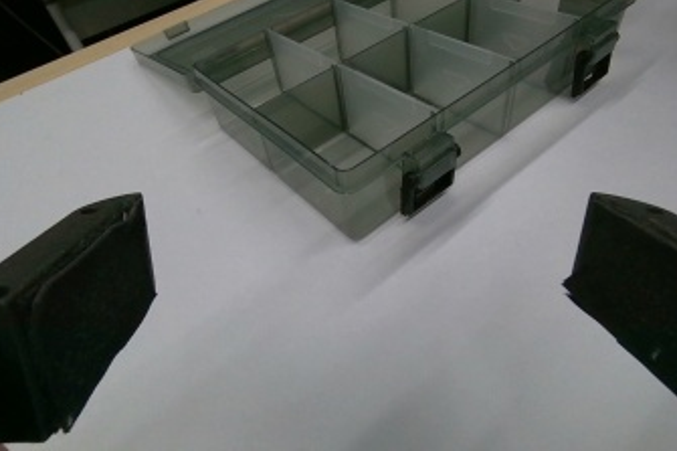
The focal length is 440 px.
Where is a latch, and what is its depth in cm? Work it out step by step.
Position in the image: (431, 162)
Edge pixels: (401, 191), (459, 147)
Span in the image = sqrt((459 - 401)^2 + (191 - 147)^2) = 73 px
Physical span ≈ 2.9 cm
Depth = focal length * physical span / span in the image = 440 * 2.9 / 73 = 17.5 cm
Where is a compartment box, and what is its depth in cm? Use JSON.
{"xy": [419, 51], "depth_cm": 22.8}
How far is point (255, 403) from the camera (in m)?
0.145
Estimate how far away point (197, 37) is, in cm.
34.6
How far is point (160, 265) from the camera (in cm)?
19.3
